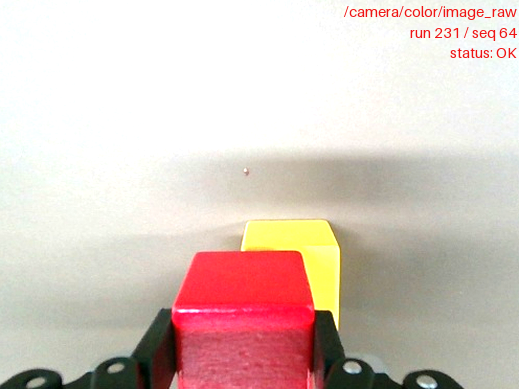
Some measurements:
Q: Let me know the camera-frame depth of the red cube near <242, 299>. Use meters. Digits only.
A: 0.152
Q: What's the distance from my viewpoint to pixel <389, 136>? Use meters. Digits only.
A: 0.236
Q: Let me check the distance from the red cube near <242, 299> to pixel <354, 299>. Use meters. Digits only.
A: 0.129
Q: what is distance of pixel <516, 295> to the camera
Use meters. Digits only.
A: 0.256
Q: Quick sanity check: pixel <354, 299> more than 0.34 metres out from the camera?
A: No.
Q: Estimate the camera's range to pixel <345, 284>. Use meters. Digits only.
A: 0.257
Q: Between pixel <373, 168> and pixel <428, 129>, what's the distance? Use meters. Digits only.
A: 0.040
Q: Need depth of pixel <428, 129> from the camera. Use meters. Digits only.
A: 0.234
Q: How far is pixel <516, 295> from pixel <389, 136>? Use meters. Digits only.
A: 0.134
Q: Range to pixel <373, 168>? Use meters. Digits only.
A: 0.240
